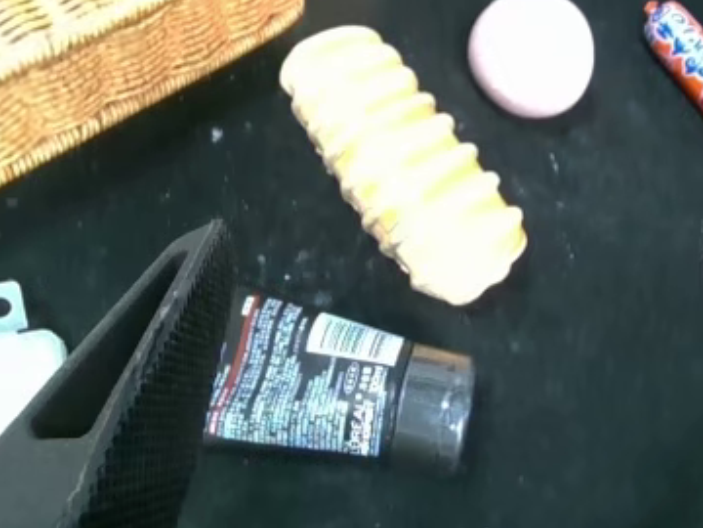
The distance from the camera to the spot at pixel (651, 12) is 369 mm.
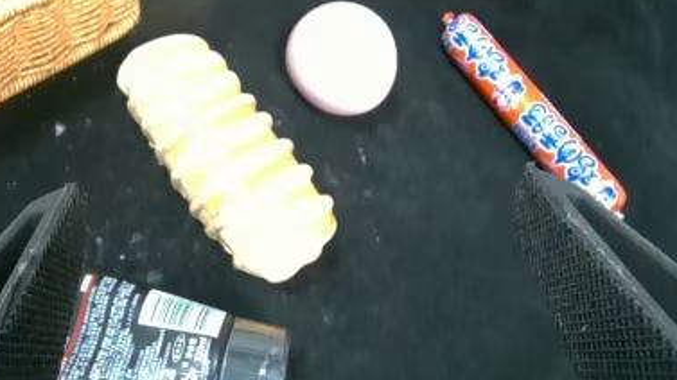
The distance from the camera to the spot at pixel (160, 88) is 291 mm.
